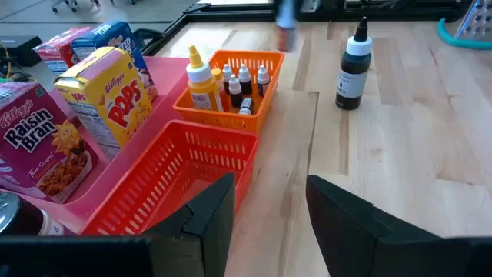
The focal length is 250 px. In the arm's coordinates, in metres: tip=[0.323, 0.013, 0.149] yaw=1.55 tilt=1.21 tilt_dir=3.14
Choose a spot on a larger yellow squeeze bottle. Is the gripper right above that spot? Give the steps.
Larger yellow squeeze bottle: pixel (202, 85)
Where the gripper would land: below the picture
Error right in the picture ≈ -0.067 m
Error up in the picture ≈ 0.194 m
Picture right, in the arm's axes = (cos(yaw), sin(yaw)) = (cos(1.55), sin(1.55)) = (0.021, 1.000)
Picture up, in the arm's axes = (-sin(yaw), cos(yaw)) = (-1.000, 0.021)
Move = error right × picture right + error up × picture up = -0.067 × (0.021, 1.000) + 0.194 × (-1.000, 0.021) = (-0.195, -0.063) m
Target = tip + move = (0.323, 0.013) + (-0.195, -0.063) = (0.128, -0.050) m
Length of the move = √((-0.195)² + (-0.063)²) = 0.205 m
Lined up (within 0.02 m)? 0.205 ≥ 0.02, so no
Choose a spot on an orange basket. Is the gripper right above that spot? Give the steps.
Orange basket: pixel (195, 151)
Where the gripper would land: below the picture
Error right in the picture ≈ -0.082 m
Error up in the picture ≈ 0.150 m
Picture right, in the arm's axes = (cos(yaw), sin(yaw)) = (cos(1.55), sin(1.55)) = (0.021, 1.000)
Picture up, in the arm's axes = (-sin(yaw), cos(yaw)) = (-1.000, 0.021)
Move = error right × picture right + error up × picture up = -0.082 × (0.021, 1.000) + 0.150 × (-1.000, 0.021) = (-0.152, -0.079) m
Target = tip + move = (0.323, 0.013) + (-0.152, -0.079) = (0.171, -0.066) m
Length of the move = √((-0.152)² + (-0.079)²) = 0.171 m
Lined up (within 0.02 m)? 0.171 ≥ 0.02, so no
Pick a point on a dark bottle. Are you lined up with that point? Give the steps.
Dark bottle: pixel (356, 58)
Where the gripper would land: below the picture
Error right in the picture ≈ 0.119 m
Error up in the picture ≈ 0.224 m
Picture right, in the arm's axes = (cos(yaw), sin(yaw)) = (cos(1.55), sin(1.55)) = (0.021, 1.000)
Picture up, in the arm's axes = (-sin(yaw), cos(yaw)) = (-1.000, 0.021)
Move = error right × picture right + error up × picture up = 0.119 × (0.021, 1.000) + 0.224 × (-1.000, 0.021) = (-0.222, 0.124) m
Target = tip + move = (0.323, 0.013) + (-0.222, 0.124) = (0.101, 0.137) m
Length of the move = √((-0.222)² + 0.124²) = 0.254 m
Lined up (within 0.02 m)? 0.254 ≥ 0.02, so no
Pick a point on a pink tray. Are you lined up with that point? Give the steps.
Pink tray: pixel (72, 212)
Where the gripper would land: below the picture
Error right in the picture ≈ -0.167 m
Error up in the picture ≈ 0.051 m
Picture right, in the arm's axes = (cos(yaw), sin(yaw)) = (cos(1.55), sin(1.55)) = (0.021, 1.000)
Picture up, in the arm's axes = (-sin(yaw), cos(yaw)) = (-1.000, 0.021)
Move = error right × picture right + error up × picture up = -0.167 × (0.021, 1.000) + 0.051 × (-1.000, 0.021) = (-0.055, -0.166) m
Target = tip + move = (0.323, 0.013) + (-0.055, -0.166) = (0.268, -0.153) m
Length of the move = √((-0.055)² + (-0.166)²) = 0.175 m
Lined up (within 0.02 m)? 0.175 ≥ 0.02, so no
